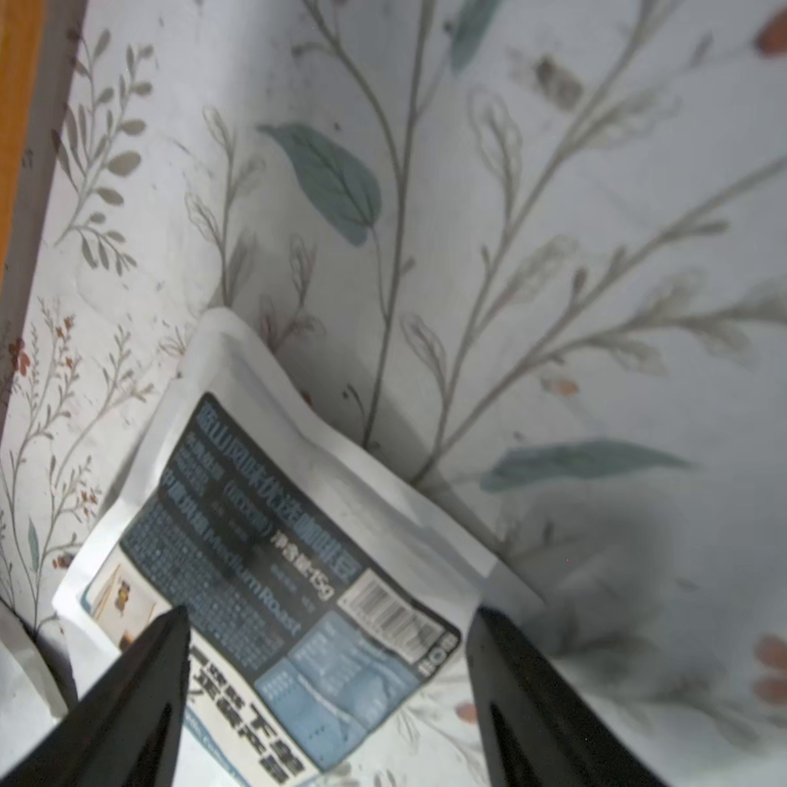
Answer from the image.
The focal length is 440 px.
Prompt: what's the in-plane offset to the loose blue-grey pouch at pixel [271, 545] from the tool tip's line
(in m)
Response: left: 0.017 metres, up: 0.005 metres

Prompt: fingertips to the loose blue-grey pouch at pixel [271, 545], forward component along the approach axis only? (in m)
Response: ~0.020 metres

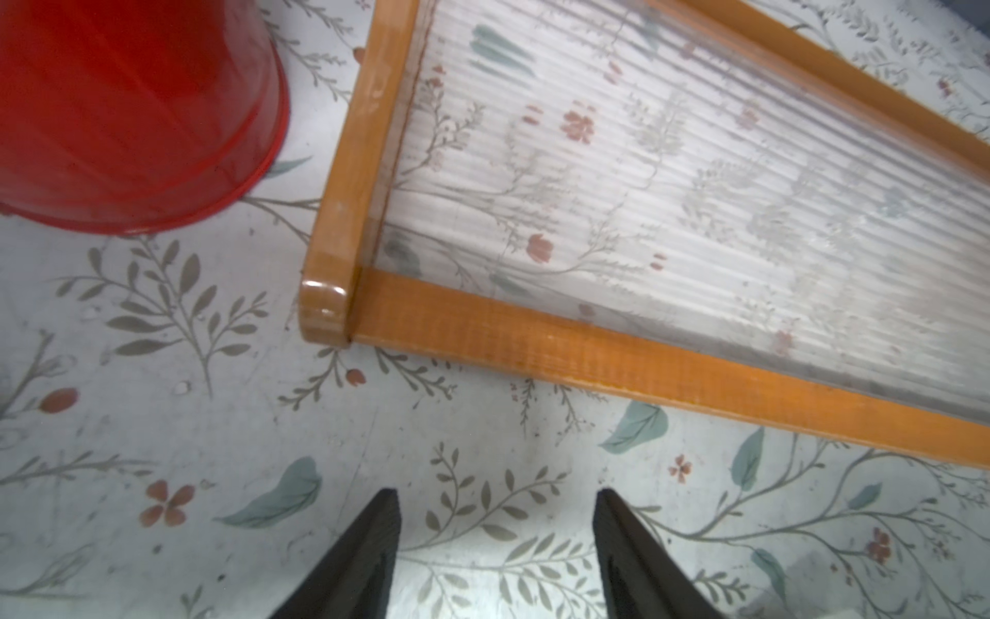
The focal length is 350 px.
Prompt: what's the in-plane offset to the red bucket at pixel [134, 108] from the tool tip's line
(in m)
Response: left: 0.077 metres, up: 0.091 metres

Prompt: fingertips to the red bucket at pixel [134, 108], forward component along the approach axis only? (in m)
Response: ~0.022 metres

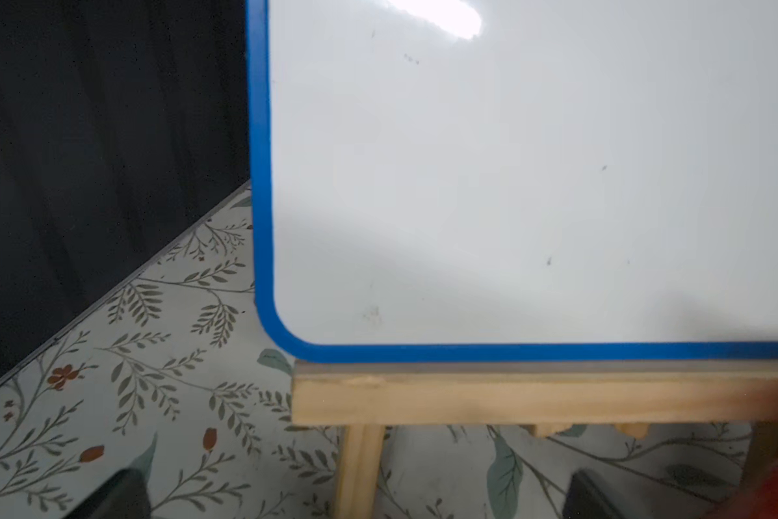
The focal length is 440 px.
Prompt: what's the in-plane offset to the whiteboard at pixel [608, 123] from the tool tip's line
(in m)
Response: right: 0.073 metres, up: 0.060 metres

Prompt: fingertips to the whiteboard at pixel [608, 123], forward component along the approach axis only? (in m)
Response: ~0.064 metres

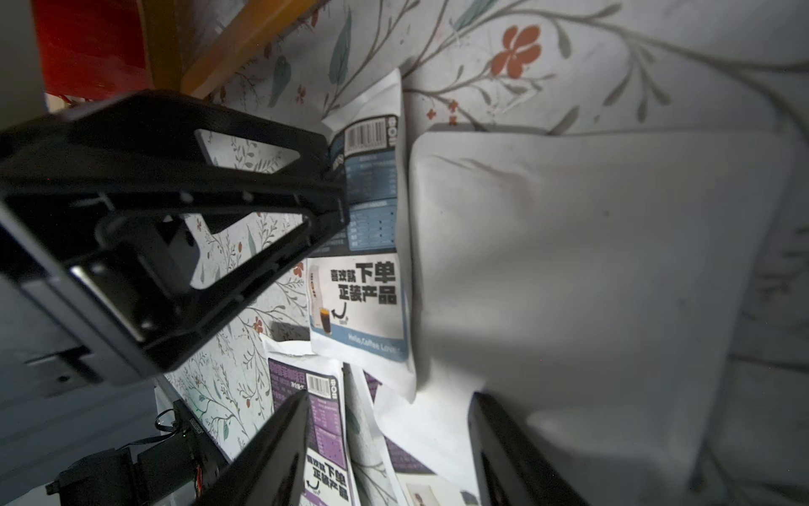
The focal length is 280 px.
Prompt: what's the in-plane offset to the white-backed pouch at pixel [590, 263] from the tool tip's line
(in m)
Response: right: 0.060 metres, up: 0.046 metres

Prompt: fingertips to the white-backed pouch at pixel [590, 263], forward component along the approach axis only? (in m)
Response: ~0.013 metres

